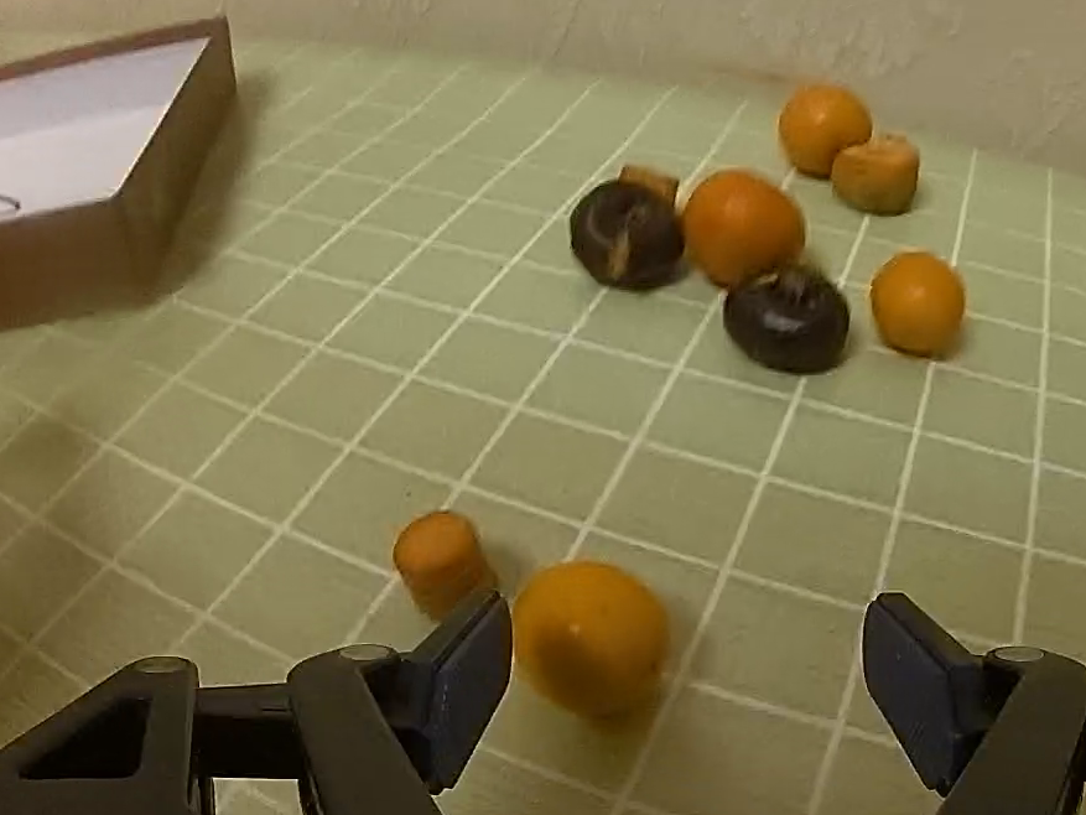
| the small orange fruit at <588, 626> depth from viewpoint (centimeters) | 18.4 |
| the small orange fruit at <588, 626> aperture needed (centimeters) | 3.4 |
